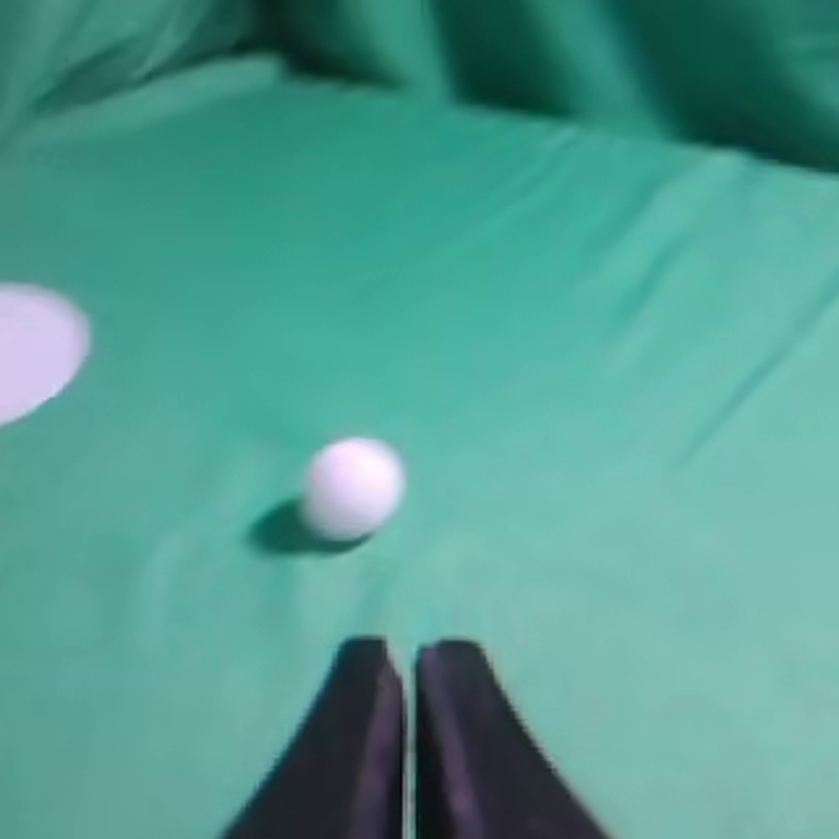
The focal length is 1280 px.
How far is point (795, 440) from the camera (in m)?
0.561
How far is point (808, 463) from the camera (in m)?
0.547
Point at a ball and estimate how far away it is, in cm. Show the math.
Location: (354, 490)
Endpoints: (352, 440), (352, 539)
Span in the image = 539 - 440 = 99 px
True span ≈ 4.1 cm
Distance = focal length × true span / span in the image = 1280 × 4.1 / 99 = 53.0 cm
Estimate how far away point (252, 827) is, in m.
0.082
